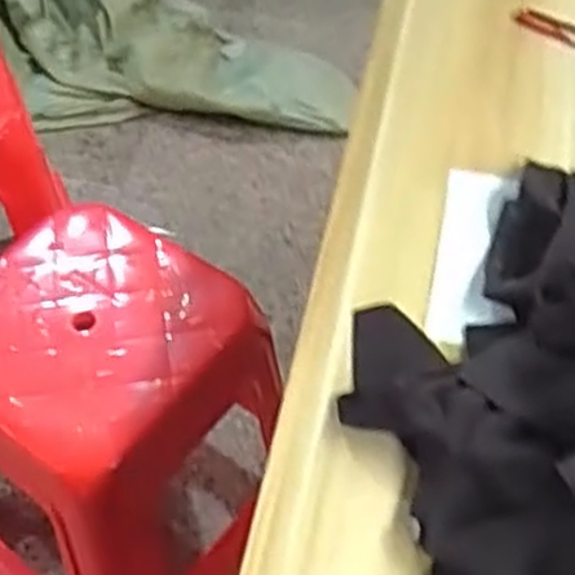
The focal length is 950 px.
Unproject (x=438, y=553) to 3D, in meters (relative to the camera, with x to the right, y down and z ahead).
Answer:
(0.095, 0.170, 0.625)

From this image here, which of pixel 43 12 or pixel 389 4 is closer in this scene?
pixel 389 4

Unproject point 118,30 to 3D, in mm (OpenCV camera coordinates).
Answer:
(-369, -562, 2037)

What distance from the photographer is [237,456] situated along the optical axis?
1.501 m

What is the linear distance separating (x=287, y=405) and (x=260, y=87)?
4.482ft

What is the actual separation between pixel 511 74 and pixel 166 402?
48.4 centimetres

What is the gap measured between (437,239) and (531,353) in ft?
0.460

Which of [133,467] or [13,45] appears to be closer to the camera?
[133,467]

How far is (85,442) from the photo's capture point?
965 millimetres

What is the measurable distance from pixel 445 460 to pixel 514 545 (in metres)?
0.067

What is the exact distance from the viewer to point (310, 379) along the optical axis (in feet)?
2.355

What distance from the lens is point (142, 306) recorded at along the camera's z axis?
42.03 inches

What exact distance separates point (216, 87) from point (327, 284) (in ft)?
4.216

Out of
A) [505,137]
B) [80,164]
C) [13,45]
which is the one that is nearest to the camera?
[505,137]

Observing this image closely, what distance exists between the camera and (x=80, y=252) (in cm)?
115.8

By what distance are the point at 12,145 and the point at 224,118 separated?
780 mm

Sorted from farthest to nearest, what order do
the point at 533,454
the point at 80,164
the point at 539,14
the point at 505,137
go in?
the point at 80,164, the point at 539,14, the point at 505,137, the point at 533,454

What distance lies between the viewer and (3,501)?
142.3 centimetres

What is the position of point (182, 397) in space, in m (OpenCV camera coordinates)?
(-0.110, 0.115, 0.994)

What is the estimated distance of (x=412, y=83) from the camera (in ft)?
3.117

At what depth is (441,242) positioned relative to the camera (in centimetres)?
81.2

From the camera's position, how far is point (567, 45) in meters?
0.991
